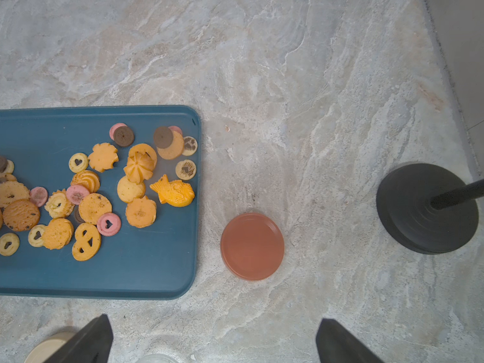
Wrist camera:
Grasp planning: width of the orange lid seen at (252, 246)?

About 8.3 cm.

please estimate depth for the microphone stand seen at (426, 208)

About 27.9 cm.

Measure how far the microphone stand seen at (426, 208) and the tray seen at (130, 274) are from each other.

About 39.8 cm.

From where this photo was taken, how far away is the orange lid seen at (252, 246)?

About 28.2 cm.

